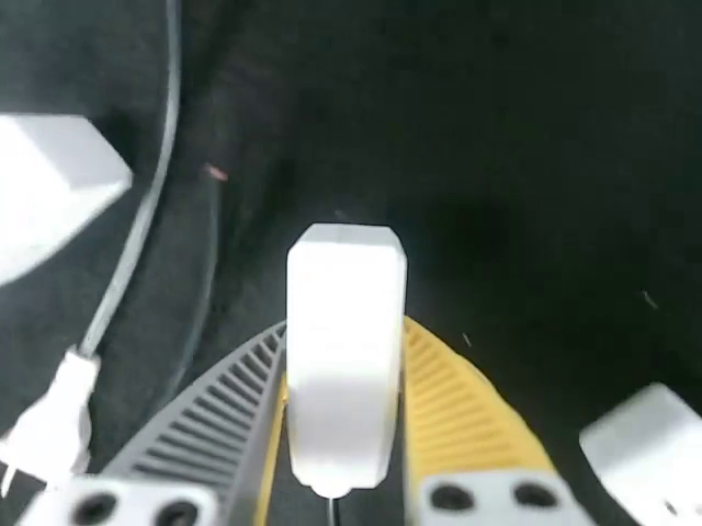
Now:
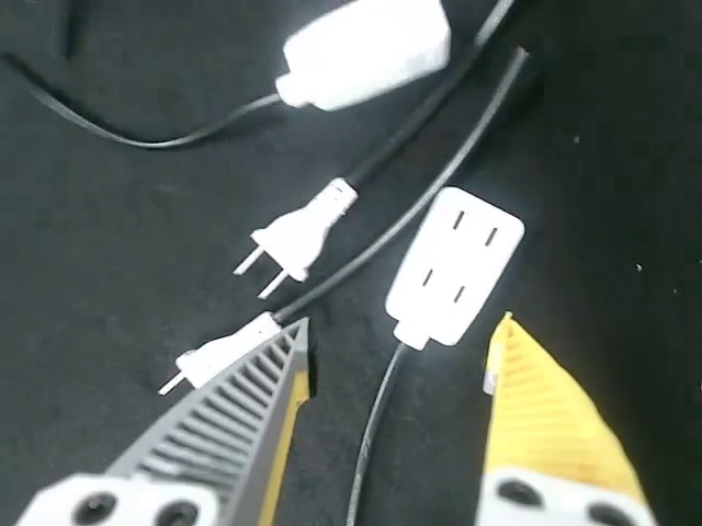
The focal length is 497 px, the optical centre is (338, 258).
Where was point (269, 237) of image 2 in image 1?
[15, 449]
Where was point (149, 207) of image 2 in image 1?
out of view
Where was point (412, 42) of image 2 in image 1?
[35, 206]
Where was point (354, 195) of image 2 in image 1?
[96, 364]
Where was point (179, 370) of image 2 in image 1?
out of view
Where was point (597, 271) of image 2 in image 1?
hidden
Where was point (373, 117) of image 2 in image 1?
[83, 264]
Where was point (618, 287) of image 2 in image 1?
hidden
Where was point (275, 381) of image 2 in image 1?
on the gripper
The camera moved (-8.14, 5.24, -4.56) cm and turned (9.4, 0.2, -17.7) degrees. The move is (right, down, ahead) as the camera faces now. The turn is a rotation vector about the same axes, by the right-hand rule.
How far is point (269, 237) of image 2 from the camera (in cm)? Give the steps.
Same point in image 1: (15, 449)
Lens distortion: small
Corrected for the turn = (15, 449) rotated by (-9.4, -0.2, 17.7) degrees = (-66, 430)
Disparity in x = -66 - 269 = -335 px
Pixels from centre = -66 - 338 = -404 px
Depth = (focal length * move right - pixels from centre * move ahead) / disparity = (497 * (-8.14) - (-404) * (-4.56)) / (-335) = (-4045.58 - 1842.24) / (-335) = -5887.82 / (-335) = 17.6 cm
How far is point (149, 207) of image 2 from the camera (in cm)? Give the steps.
Same point in image 1: out of view, so can't triangulate
Depth by eye ≈ 18.9 cm
